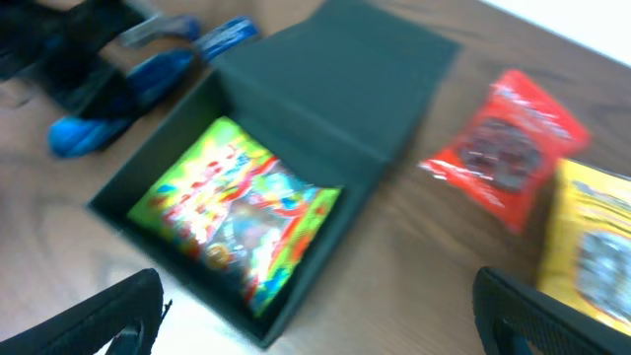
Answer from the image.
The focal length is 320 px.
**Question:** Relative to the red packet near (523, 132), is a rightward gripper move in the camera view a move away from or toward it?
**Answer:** toward

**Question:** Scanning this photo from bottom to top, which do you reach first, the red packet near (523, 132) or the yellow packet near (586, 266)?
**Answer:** the yellow packet

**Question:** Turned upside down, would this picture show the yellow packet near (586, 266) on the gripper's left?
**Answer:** yes

